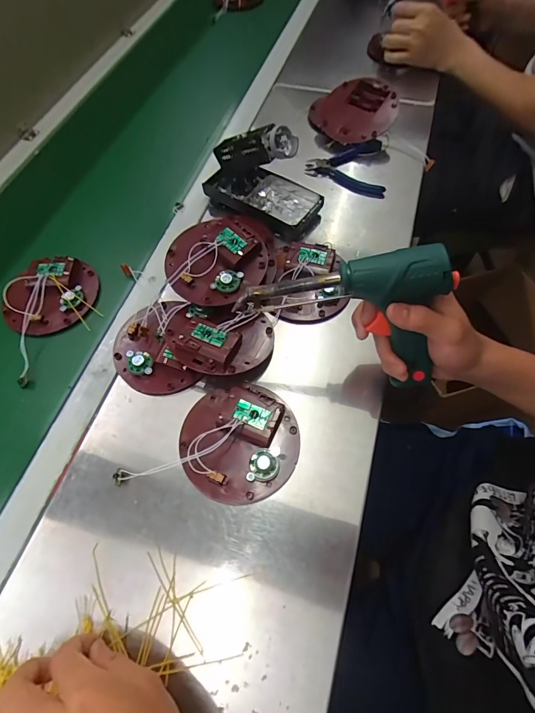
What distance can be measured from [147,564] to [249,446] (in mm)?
140

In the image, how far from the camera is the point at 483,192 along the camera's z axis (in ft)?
2.638

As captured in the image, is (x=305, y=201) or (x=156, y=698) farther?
(x=305, y=201)

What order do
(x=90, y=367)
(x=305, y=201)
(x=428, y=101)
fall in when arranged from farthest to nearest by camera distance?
1. (x=428, y=101)
2. (x=305, y=201)
3. (x=90, y=367)

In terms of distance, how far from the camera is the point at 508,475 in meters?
0.434

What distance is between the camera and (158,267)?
1.648 feet

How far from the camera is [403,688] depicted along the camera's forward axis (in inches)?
16.03

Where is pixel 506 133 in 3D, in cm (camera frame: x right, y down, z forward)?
(44.9, -41.8, 69.7)

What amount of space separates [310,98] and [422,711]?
969 mm

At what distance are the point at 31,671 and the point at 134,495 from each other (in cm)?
14.1

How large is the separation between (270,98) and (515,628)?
37.25 inches

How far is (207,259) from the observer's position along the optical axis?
447mm

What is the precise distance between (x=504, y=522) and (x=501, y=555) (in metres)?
0.070

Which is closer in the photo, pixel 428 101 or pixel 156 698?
pixel 156 698

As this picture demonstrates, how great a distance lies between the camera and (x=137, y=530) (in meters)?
0.356

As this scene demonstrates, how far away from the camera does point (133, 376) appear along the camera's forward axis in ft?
1.394

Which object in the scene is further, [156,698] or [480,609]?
[480,609]

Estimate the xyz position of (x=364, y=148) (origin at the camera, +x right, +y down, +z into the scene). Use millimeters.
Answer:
(158, -340, 607)

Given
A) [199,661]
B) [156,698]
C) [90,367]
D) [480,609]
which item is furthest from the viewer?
[90,367]

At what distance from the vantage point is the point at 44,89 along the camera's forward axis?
3.467 ft

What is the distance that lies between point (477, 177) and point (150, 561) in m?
0.890

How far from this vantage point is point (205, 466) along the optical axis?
14.27 inches

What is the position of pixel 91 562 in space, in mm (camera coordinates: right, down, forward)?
(-163, 191, 344)
